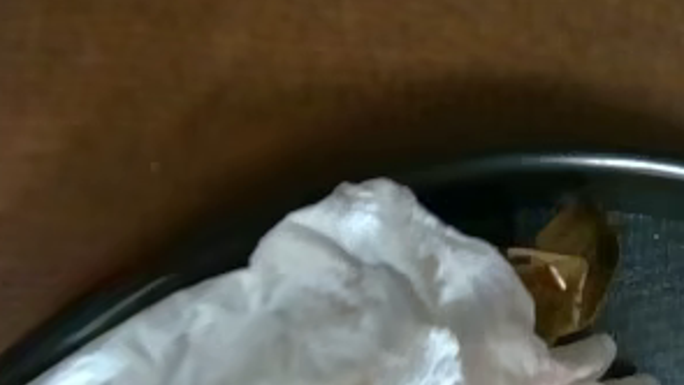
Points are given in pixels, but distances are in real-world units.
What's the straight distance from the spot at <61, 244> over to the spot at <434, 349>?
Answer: ~9.5 centimetres.
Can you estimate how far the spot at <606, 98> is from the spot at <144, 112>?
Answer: ~11.3 centimetres.
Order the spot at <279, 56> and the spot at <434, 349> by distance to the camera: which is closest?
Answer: The spot at <434, 349>.
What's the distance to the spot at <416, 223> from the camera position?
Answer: ~14.0 centimetres.
